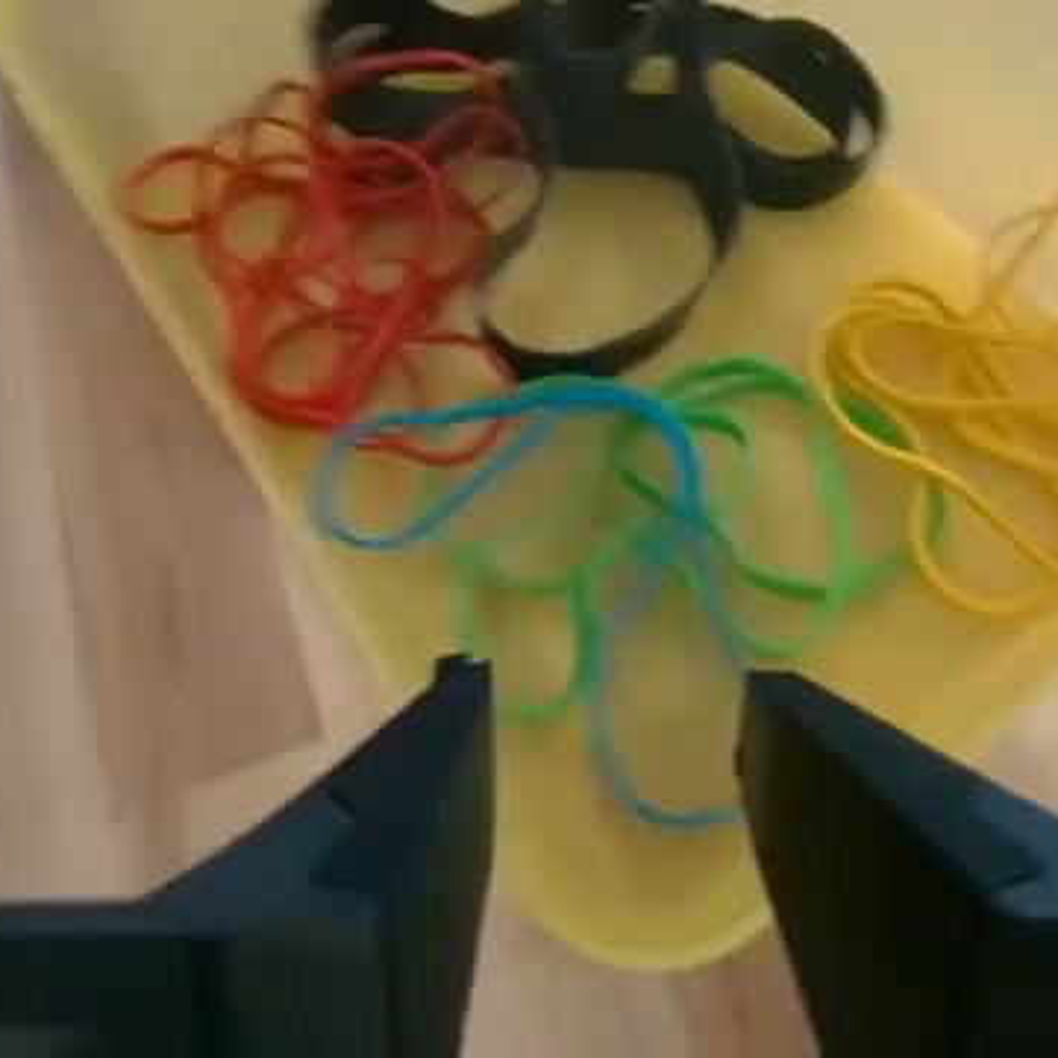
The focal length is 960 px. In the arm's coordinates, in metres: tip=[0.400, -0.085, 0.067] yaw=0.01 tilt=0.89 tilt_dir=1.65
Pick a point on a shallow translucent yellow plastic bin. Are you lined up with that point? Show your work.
Shallow translucent yellow plastic bin: pixel (1033, 83)
Going straight down, the gripper lands at: (632, 837)
Gap right in the picture ~ 0.115 m
Gap up in the picture ~ 0.193 m
Picture right, in the arm's axes = (cos(yaw), sin(yaw)) = (cos(0.01), sin(0.01)) = (1.000, 0.010)
Picture up, in the arm's axes = (-sin(yaw), cos(yaw)) = (-0.010, 1.000)
Move = gap right * picture right + gap up * picture up = 0.115 * (1.000, 0.010) + 0.193 * (-0.010, 1.000) = (0.113, 0.194) m
Goal = tip + move = (0.400, -0.085) + (0.113, 0.194) = (0.513, 0.109) m
Length of the move = sqrt(0.113**2 + 0.194**2) = 0.225 m
Lined up (within 0.02 m)? 0.225 >= 0.02, so no
